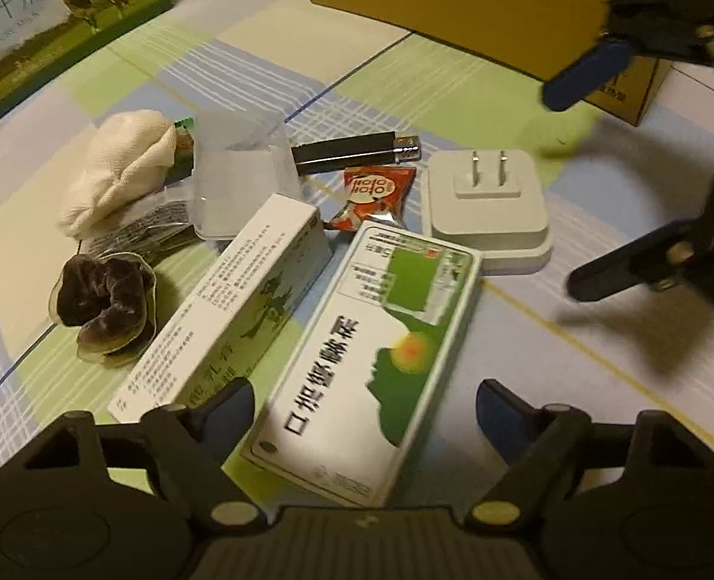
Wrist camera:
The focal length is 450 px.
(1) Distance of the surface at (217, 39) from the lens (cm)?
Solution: 38.3 cm
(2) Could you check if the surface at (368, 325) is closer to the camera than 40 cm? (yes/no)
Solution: yes
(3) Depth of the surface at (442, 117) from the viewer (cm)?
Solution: 28.0 cm
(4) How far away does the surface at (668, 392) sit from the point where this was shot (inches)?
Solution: 6.7 in
